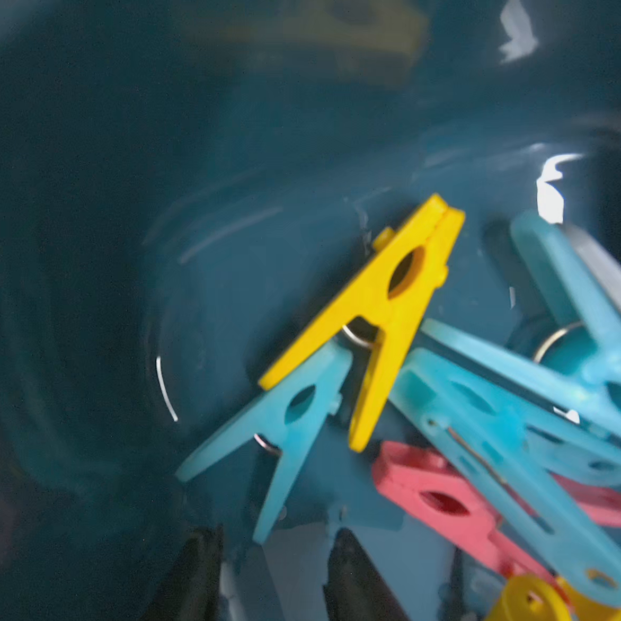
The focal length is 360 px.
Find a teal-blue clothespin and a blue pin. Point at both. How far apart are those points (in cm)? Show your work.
Teal-blue clothespin: at (282, 416), depth ≈ 8.9 cm
Blue pin: at (480, 425), depth ≈ 7.7 cm
Offset in the image plane ≈ 4.2 cm
Depth offset = 8.9 - 7.7 = 1.2 cm
Straight-line distance = √(offset in the image plane² + depth offset²) = √(4.2² + 1.2²) = 4.4 cm
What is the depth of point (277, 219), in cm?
8.4
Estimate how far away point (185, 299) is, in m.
0.092
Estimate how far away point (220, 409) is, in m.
0.097
